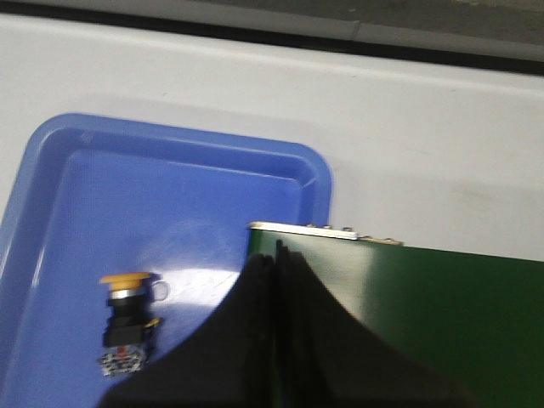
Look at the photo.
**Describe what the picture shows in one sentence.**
A dark gripper hovers over a blue tray holding a small black part with an orange cap, beside a dark green surface on a white tabletop.

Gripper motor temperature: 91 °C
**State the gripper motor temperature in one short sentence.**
The gripper motor temperature is 91 °C.

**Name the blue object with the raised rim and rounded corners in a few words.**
A shallow blue tray

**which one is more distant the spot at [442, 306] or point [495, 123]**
Point [495, 123].

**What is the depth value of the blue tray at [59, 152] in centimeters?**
36.5 cm.

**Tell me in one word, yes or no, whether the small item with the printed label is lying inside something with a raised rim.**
Yes

